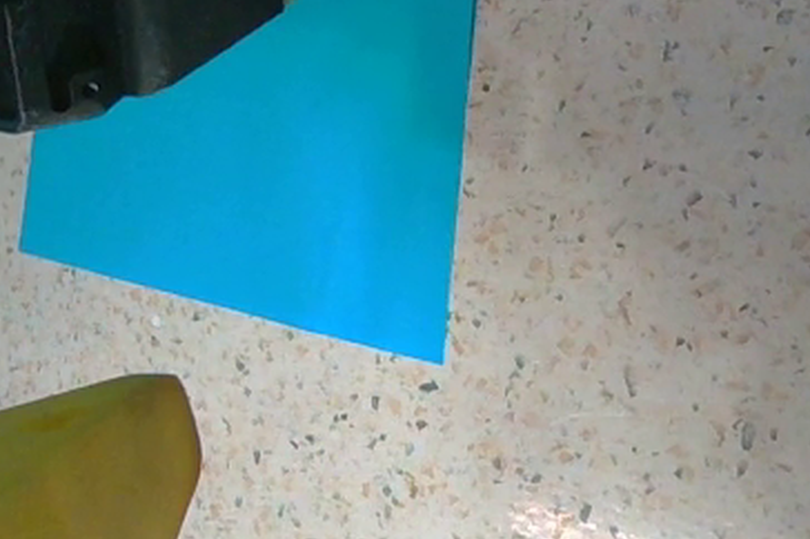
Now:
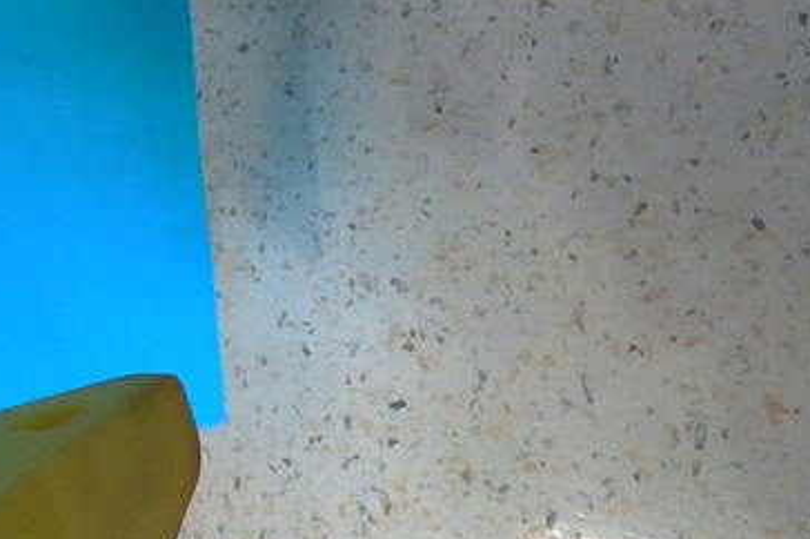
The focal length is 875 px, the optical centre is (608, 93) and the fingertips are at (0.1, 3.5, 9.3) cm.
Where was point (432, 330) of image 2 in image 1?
[469, 313]
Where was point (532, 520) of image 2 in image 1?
[566, 511]
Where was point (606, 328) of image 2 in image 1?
[653, 320]
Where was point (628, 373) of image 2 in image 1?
[674, 367]
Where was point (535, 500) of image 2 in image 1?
[569, 491]
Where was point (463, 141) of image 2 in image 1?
[510, 121]
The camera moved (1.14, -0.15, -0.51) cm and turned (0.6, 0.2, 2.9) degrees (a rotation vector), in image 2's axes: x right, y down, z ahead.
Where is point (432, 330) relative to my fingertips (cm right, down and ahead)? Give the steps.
Same point in image 1: (469, 313)
Lens distortion: small
Corrected for the turn = (469, 313) rotated by (-0.6, -0.2, -2.9) degrees = (477, 330)
Shift in x = 477 - 432 = 45 px
Pixels from centre = 477 - 608 = -131 px
Depth = (focal length × move right - pixels from centre × move ahead) / shift = (875 × 1.14 - (-131) × (-0.51)) / 45 = (997.5 - 66.81) / 45 = 930.69 / 45 = 20.7 cm
Right of the camera = (x - centre x) × depth / focal length = (432 - 608) × 20.7 / 875 = -4.2 cm
Down from the camera = (y - centre y) × depth / focal length = (330 - 93) × 20.7 / 875 = 5.6 cm
From the fingertips = (right, down, depth) - fingertips = (-4.2, 5.6, 20.7) - (0.1, 3.5, 9.3) = (-4.3, 2.1, 11.4) cm
Would closing now pinch that exact spot? no
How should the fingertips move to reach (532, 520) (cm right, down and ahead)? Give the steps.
Same point in image 1: (566, 511)
Lens distortion: small
Corrected for the turn = (566, 511) rotated by (-0.6, -0.2, -2.9) degrees = (584, 524)
Shift in x = 584 - 532 = 52 px
Pixels from centre = 584 - 608 = -24 px
Depth = (focal length × move right - pixels from centre × move ahead) / shift = (875 × 1.14 - (-24) × (-0.51)) / 52 = (997.5 - 12.24) / 52 = 985.26 / 52 = 18.9 cm
Right of the camera = (x - centre x) × depth / focal length = (532 - 608) × 18.9 / 875 = -1.6 cm
Down from the camera = (y - centre y) × depth / focal length = (520 - 93) × 18.9 / 875 = 9.2 cm
From the fingertips = (right, down, depth) - fingertips = (-1.6, 9.2, 18.9) - (0.1, 3.5, 9.3) = (-1.7, 5.7, 9.6) cm
Would closing now pinch that exact spot? no
